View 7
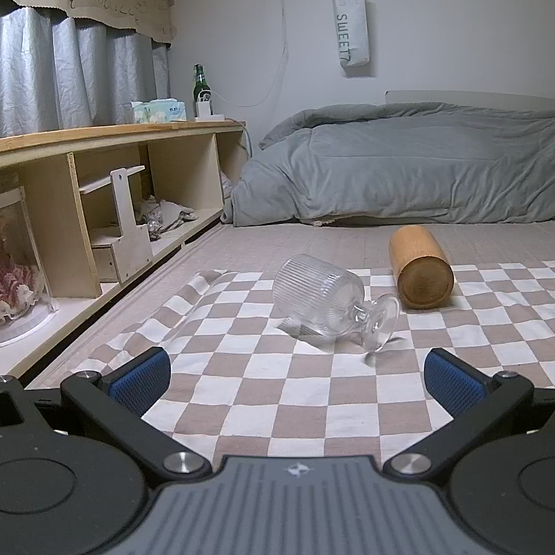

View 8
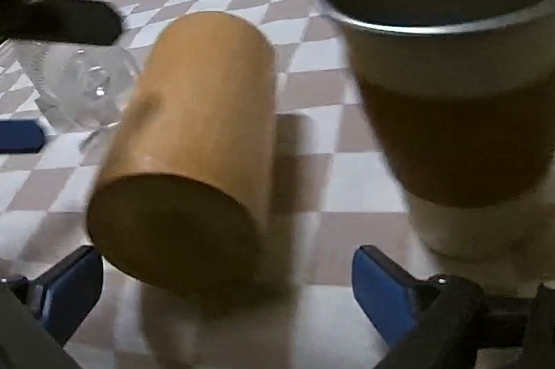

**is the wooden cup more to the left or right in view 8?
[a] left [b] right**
a

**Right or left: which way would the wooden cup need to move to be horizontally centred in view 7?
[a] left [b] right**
a

